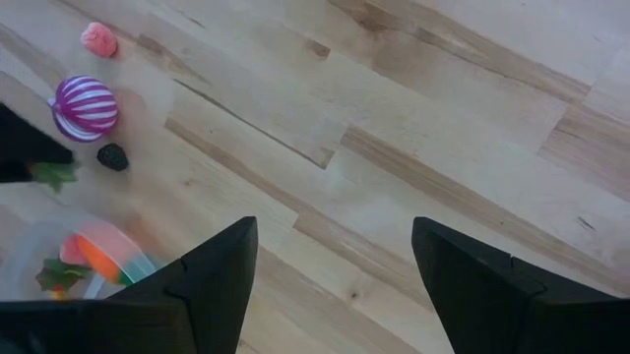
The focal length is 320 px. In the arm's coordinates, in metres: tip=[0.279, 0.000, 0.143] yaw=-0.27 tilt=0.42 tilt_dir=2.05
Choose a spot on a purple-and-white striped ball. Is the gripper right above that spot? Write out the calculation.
Purple-and-white striped ball: pixel (85, 108)
Spot straight below the gripper: (383, 188)
Offset right in the image ≈ -0.247 m
Offset up in the image ≈ 0.067 m
Image right, in the arm's axes = (cos(yaw), sin(yaw)) = (cos(-0.27), sin(-0.27)) = (0.964, -0.267)
Image up, in the arm's axes = (-sin(yaw), cos(yaw)) = (0.267, 0.964)
Move = offset right · image right + offset up · image up = -0.247 · (0.964, -0.267) + 0.067 · (0.267, 0.964) = (-0.220, 0.131) m
Goal = tip + move = (0.279, 0.000) + (-0.220, 0.131) = (0.059, 0.131) m
Length of the move = √((-0.220)² + 0.131²) = 0.256 m
Lined up (within 0.02 m)? 0.256 ≥ 0.02, so no
